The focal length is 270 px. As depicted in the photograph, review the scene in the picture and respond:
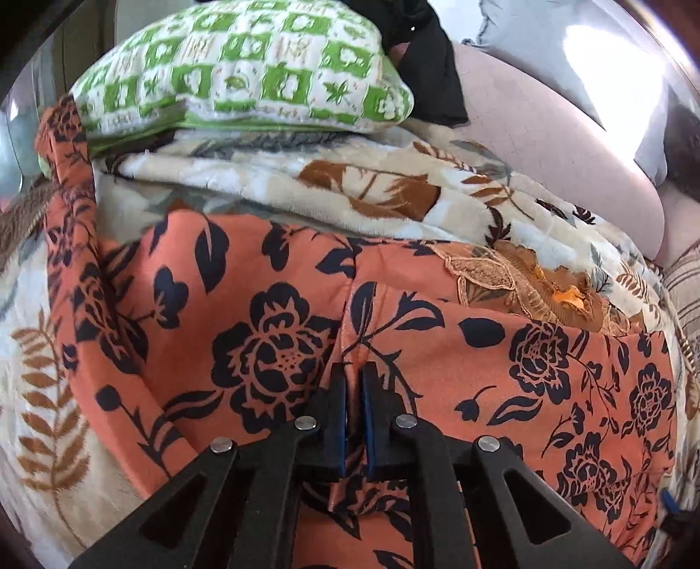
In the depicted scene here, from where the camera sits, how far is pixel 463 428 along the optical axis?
0.368 feet

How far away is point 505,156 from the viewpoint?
30.5 cm

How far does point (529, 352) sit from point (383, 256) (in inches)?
4.42

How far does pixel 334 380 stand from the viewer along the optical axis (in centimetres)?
10.7

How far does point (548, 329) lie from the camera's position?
0.144 m

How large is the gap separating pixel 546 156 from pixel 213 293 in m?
0.464

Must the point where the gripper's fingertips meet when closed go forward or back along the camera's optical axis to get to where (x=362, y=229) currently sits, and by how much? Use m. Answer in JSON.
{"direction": "forward", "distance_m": 0.054}

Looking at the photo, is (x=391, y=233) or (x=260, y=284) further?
(x=391, y=233)

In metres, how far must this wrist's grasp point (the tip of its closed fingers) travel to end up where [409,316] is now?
0.042

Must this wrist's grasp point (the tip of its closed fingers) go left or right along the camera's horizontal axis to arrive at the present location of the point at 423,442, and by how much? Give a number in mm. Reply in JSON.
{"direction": "right", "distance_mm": 22}

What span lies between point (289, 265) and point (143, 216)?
0.446ft

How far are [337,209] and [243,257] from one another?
85mm

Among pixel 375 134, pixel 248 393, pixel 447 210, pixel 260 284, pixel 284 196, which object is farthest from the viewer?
pixel 375 134

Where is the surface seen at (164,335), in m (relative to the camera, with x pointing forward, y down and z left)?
(0.103, 0.016, 0.086)

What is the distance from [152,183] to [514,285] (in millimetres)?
320

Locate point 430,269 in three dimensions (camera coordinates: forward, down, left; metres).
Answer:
(0.161, -0.019, -0.051)

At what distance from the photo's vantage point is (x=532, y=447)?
10.7 centimetres

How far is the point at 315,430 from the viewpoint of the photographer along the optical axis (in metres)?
0.074

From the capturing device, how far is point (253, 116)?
206mm

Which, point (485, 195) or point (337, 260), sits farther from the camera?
point (485, 195)

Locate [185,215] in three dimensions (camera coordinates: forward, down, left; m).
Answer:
(0.113, -0.043, 0.083)

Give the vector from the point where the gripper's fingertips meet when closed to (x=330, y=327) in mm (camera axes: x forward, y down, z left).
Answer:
(9, -21, 9)

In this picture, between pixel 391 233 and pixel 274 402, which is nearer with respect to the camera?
pixel 274 402

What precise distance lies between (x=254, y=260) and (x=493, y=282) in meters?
0.148

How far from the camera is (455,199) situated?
0.737ft

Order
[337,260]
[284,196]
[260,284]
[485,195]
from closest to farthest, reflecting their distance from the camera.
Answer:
1. [260,284]
2. [337,260]
3. [284,196]
4. [485,195]

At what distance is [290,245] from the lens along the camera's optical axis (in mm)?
148
